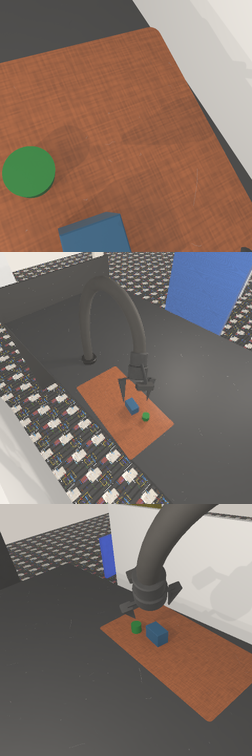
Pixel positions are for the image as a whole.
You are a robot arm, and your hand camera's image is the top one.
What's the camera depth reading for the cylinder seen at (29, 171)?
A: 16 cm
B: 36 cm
A
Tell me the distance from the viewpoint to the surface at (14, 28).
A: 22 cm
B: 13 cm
A
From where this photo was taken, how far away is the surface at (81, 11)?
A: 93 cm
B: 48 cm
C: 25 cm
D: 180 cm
C
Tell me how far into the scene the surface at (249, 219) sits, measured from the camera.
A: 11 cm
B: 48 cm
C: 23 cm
C
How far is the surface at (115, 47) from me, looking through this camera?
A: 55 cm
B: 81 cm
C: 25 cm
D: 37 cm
C
